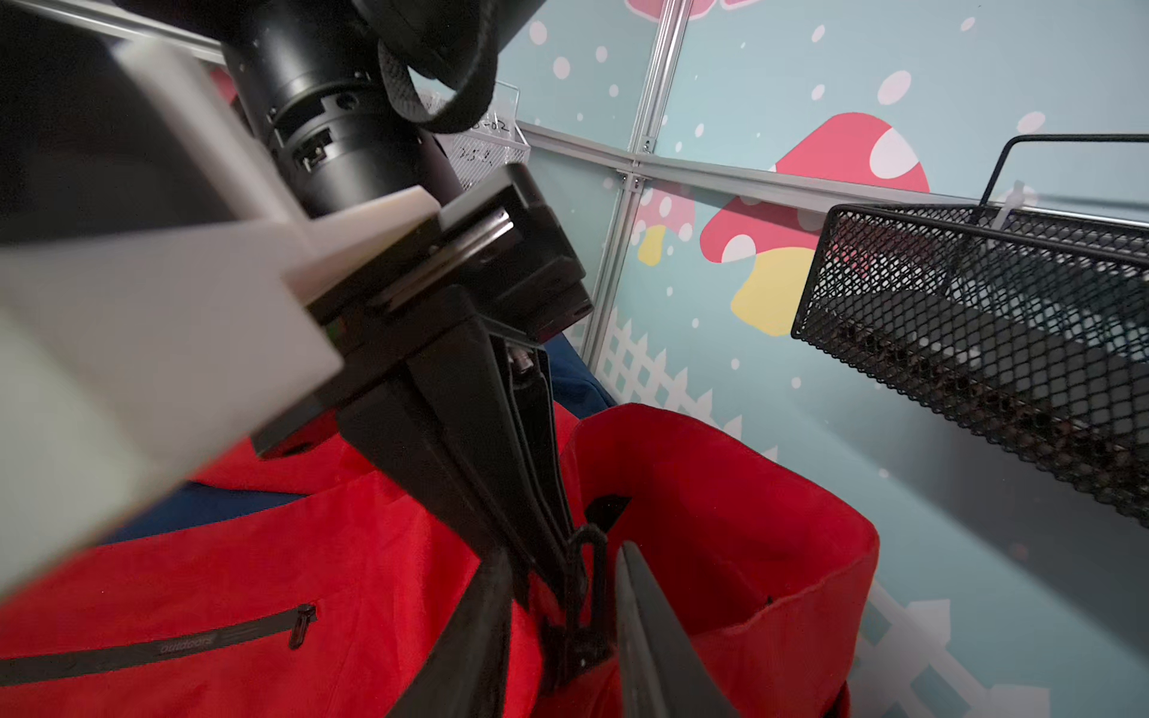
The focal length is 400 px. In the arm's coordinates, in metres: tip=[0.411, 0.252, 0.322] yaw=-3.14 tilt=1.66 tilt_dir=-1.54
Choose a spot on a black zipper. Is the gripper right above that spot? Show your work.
Black zipper: pixel (114, 656)
Where the gripper would land: (542, 659)
Gap right in the image ≈ -0.249 m
Gap up in the image ≈ 0.108 m
Image right, in the arm's axes = (cos(yaw), sin(yaw)) = (cos(-3.14), sin(-3.14)) = (-1.000, -0.002)
Image up, in the arm's axes = (-sin(yaw), cos(yaw)) = (0.002, -1.000)
Move = gap right × image right + gap up × image up = -0.249 × (-1.000, -0.002) + 0.108 × (0.002, -1.000) = (0.249, -0.108) m
Target = tip + move = (0.411, 0.252) + (0.249, -0.108) = (0.660, 0.144) m
Distance to move = √(0.249² + (-0.108)²) = 0.271 m
Lined up (within 0.02 m)? 0.271 ≥ 0.02, so no
